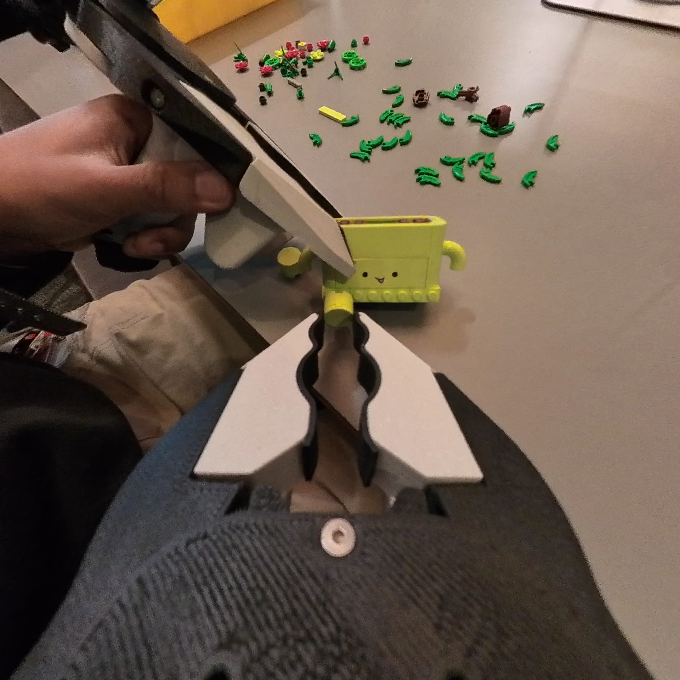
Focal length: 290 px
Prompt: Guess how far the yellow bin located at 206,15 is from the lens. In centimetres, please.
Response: 37.7

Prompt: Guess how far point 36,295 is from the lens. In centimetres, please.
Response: 110.5

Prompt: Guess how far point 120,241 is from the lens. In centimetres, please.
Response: 17.0

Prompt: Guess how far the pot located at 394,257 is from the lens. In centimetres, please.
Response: 14.6

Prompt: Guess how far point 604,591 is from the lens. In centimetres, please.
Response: 11.4

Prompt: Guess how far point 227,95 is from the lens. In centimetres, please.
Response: 14.9

